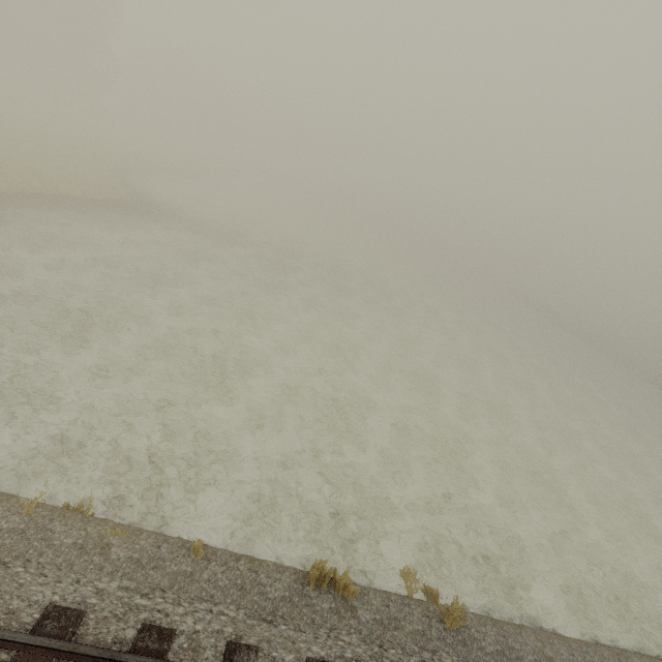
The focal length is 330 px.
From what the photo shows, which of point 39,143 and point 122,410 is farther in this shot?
point 39,143

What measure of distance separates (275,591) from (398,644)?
2691 millimetres

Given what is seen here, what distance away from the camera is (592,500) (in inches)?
640

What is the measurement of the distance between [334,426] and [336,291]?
15.3m

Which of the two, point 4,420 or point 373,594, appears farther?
point 4,420

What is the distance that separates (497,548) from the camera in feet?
37.0

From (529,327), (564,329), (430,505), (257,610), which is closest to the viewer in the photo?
(257,610)

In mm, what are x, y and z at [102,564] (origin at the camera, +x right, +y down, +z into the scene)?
(-4048, 4140, 5875)

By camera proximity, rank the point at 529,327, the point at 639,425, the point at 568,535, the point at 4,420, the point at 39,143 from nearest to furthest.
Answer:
the point at 4,420, the point at 568,535, the point at 39,143, the point at 639,425, the point at 529,327

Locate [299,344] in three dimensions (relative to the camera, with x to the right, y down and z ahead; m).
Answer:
(-1.67, 0.74, 17.55)

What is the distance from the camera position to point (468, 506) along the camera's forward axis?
12.4 m

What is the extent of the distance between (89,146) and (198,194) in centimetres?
1100

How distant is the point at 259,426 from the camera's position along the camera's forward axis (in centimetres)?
1167

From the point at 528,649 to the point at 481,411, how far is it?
43.1ft

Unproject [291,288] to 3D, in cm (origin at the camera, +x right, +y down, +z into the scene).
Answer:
(-282, -304, 2344)

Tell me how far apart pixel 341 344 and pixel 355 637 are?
14.1 meters

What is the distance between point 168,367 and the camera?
12.2 metres

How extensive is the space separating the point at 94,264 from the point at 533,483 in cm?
2309

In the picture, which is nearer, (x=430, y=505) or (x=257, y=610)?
(x=257, y=610)

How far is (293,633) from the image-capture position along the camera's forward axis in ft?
19.7
